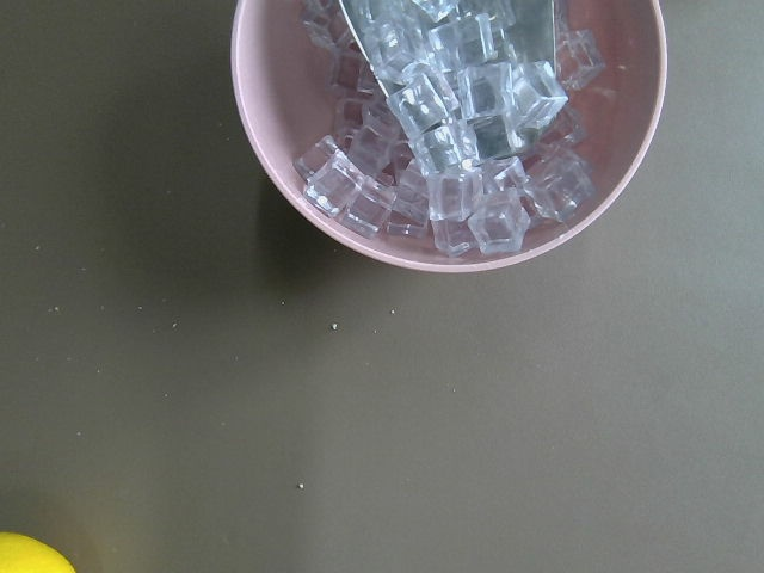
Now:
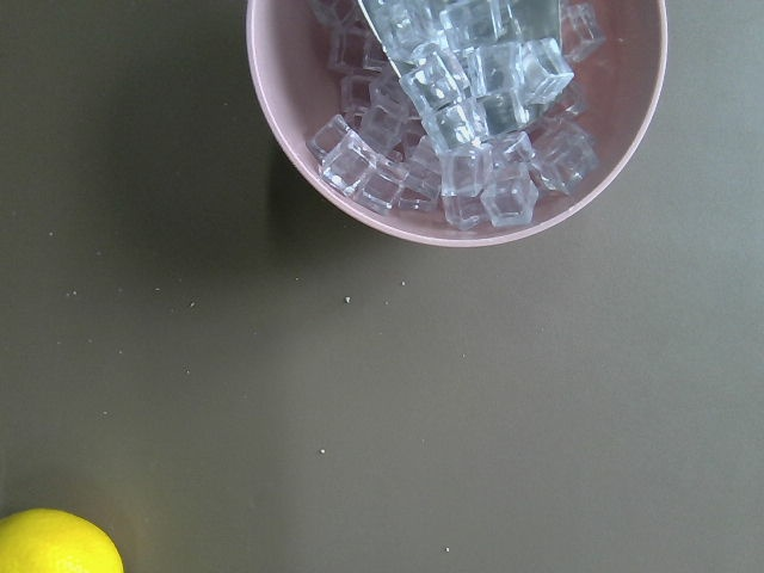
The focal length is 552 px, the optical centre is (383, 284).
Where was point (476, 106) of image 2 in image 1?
[466, 129]
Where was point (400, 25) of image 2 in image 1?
[389, 45]
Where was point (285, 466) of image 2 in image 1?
[262, 500]
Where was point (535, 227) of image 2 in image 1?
[524, 254]
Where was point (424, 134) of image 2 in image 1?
[412, 156]
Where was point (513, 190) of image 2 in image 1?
[501, 215]
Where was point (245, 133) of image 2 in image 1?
[238, 153]
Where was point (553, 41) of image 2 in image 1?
[547, 64]
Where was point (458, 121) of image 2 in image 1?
[446, 143]
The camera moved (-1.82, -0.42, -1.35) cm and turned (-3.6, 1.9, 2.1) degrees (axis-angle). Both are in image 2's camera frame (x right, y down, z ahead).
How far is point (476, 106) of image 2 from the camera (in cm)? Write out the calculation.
Same point in image 1: (466, 129)
Lens distortion: small
With the camera's turn undone = (466, 129) rotated by (3.6, -1.9, -2.1) degrees = (442, 89)
Parallax in x = 442 - 476 = -34 px
Pixels from centre = 442 - 383 = 59 px
Depth = (focal length * move right - pixels from centre * move ahead) / parallax = (552 * (-1.82) - 59 * (-1.35)) / (-34) = (-1004.64 - (-79.65)) / (-34) = -924.99 / (-34) = 27.2 cm
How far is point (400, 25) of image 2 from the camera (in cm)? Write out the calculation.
Same point in image 1: (389, 45)
Lens distortion: small
With the camera's turn undone = (389, 45) rotated by (3.6, -1.9, -2.1) degrees = (361, 3)
Parallax in x = 361 - 400 = -39 px
Pixels from centre = 361 - 383 = -22 px
Depth = (focal length * move right - pixels from centre * move ahead) / parallax = (552 * (-1.82) - (-22) * (-1.35)) / (-39) = (-1004.64 - 29.7) / (-39) = -1034.34 / (-39) = 26.5 cm
